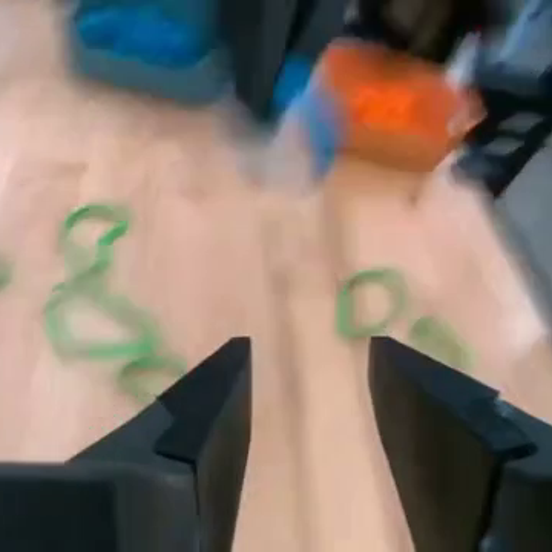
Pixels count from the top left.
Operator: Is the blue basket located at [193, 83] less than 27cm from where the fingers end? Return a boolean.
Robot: False
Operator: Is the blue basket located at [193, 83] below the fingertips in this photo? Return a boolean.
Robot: False
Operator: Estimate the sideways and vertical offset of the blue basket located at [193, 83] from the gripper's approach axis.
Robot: 7.5cm left, then 7.1cm up
